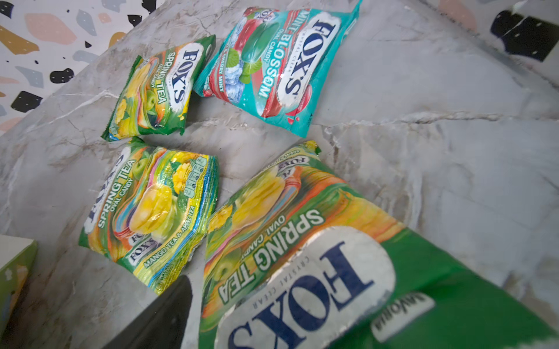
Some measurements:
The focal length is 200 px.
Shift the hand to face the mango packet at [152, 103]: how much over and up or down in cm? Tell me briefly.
15.4 cm left and 5.3 cm up should do it.
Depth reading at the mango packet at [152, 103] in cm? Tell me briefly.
The depth is 24.1 cm.
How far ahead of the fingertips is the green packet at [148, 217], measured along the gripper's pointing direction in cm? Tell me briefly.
About 9.7 cm along the axis.
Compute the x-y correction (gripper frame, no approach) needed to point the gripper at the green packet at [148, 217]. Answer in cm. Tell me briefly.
Go 13.1 cm left and 3.9 cm down.
